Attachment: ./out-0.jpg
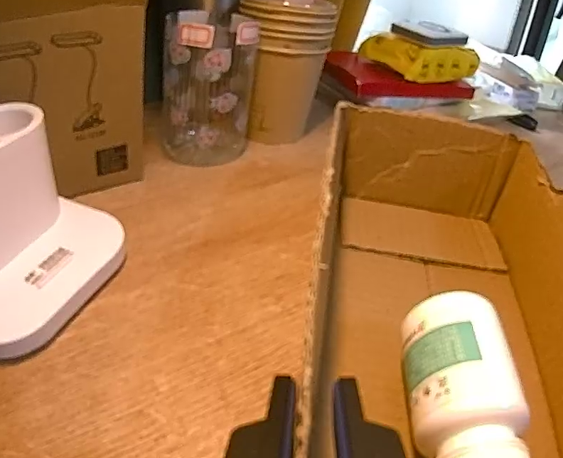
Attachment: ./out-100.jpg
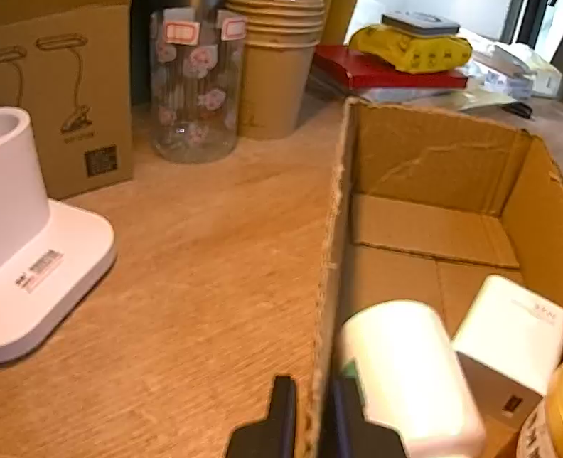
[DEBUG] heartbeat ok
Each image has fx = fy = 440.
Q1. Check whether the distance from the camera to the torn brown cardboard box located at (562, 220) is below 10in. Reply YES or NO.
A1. YES.

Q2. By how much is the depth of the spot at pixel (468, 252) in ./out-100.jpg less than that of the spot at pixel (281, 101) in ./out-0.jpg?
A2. 3.5in.

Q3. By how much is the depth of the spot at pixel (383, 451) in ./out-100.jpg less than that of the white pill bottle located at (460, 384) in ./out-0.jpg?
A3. 1.7in.

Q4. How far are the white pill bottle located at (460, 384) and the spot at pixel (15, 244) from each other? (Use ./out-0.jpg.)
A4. 8.1in.

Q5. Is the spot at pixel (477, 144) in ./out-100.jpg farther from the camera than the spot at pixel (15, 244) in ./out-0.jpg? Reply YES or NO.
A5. YES.

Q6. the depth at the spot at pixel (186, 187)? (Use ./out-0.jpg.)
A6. 11.2in.

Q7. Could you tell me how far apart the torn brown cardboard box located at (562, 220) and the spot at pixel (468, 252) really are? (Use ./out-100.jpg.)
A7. 2.4in.

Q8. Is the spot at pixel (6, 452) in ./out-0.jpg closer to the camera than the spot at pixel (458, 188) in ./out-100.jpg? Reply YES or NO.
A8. YES.

